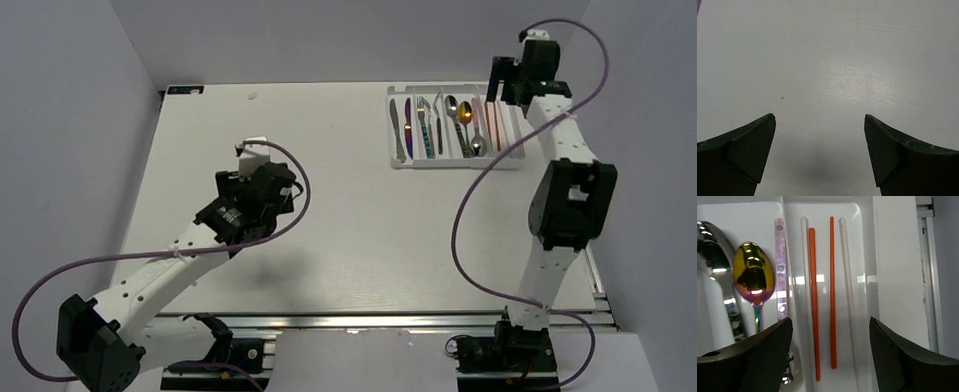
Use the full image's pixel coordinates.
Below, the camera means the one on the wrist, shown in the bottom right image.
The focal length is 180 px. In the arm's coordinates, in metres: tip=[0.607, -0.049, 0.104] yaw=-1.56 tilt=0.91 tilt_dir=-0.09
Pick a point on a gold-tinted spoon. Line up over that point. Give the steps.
Gold-tinted spoon: at (754, 276)
Spot straight below the gripper: (824, 315)
Offset right in the picture ≈ -0.075 m
Offset up in the picture ≈ 0.043 m
Picture right, in the arm's axes = (cos(yaw), sin(yaw)) = (cos(-1.56), sin(-1.56)) = (0.011, -1.000)
Picture up, in the arm's axes = (-sin(yaw), cos(yaw)) = (1.000, 0.011)
Move = offset right × picture right + offset up × picture up = -0.075 × (0.011, -1.000) + 0.043 × (1.000, 0.011) = (0.042, 0.075) m
Goal = tip + move = (0.607, -0.049) + (0.042, 0.075) = (0.649, 0.026) m
Distance to move = √(0.042² + 0.075²) = 0.086 m
Lined up already (within 0.02 m)? 0.086 ≥ 0.02, so no
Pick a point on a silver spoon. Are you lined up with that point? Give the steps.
Silver spoon: at (709, 248)
Spot straight below the gripper: (824, 315)
Offset right in the picture ≈ -0.118 m
Offset up in the picture ≈ 0.069 m
Picture right, in the arm's axes = (cos(yaw), sin(yaw)) = (cos(-1.56), sin(-1.56)) = (0.011, -1.000)
Picture up, in the arm's axes = (-sin(yaw), cos(yaw)) = (1.000, 0.011)
Move = offset right × picture right + offset up × picture up = -0.118 × (0.011, -1.000) + 0.069 × (1.000, 0.011) = (0.068, 0.119) m
Goal = tip + move = (0.607, -0.049) + (0.068, 0.119) = (0.675, 0.070) m
Distance to move = √(0.068² + 0.119²) = 0.137 m
Lined up (within 0.02 m)? 0.137 ≥ 0.02, so no
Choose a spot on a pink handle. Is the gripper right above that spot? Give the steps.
Pink handle: at (781, 266)
Spot straight below the gripper: (824, 315)
Offset right in the picture ≈ -0.051 m
Offset up in the picture ≈ 0.057 m
Picture right, in the arm's axes = (cos(yaw), sin(yaw)) = (cos(-1.56), sin(-1.56)) = (0.011, -1.000)
Picture up, in the arm's axes = (-sin(yaw), cos(yaw)) = (1.000, 0.011)
Move = offset right × picture right + offset up × picture up = -0.051 × (0.011, -1.000) + 0.057 × (1.000, 0.011) = (0.056, 0.052) m
Goal = tip + move = (0.607, -0.049) + (0.056, 0.052) = (0.663, 0.003) m
Distance to move = √(0.056² + 0.052²) = 0.076 m
Lined up (within 0.02 m)? 0.076 ≥ 0.02, so no
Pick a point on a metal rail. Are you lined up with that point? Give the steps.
Metal rail: at (927, 256)
Spot straight below the gripper: (824, 315)
Offset right in the picture ≈ 0.154 m
Offset up in the picture ≈ 0.086 m
Picture right, in the arm's axes = (cos(yaw), sin(yaw)) = (cos(-1.56), sin(-1.56)) = (0.011, -1.000)
Picture up, in the arm's axes = (-sin(yaw), cos(yaw)) = (1.000, 0.011)
Move = offset right × picture right + offset up × picture up = 0.154 × (0.011, -1.000) + 0.086 × (1.000, 0.011) = (0.088, -0.153) m
Goal = tip + move = (0.607, -0.049) + (0.088, -0.153) = (0.695, -0.202) m
Distance to move = √(0.088² + (-0.153)²) = 0.177 m
Lined up (within 0.02 m)? 0.177 ≥ 0.02, so no
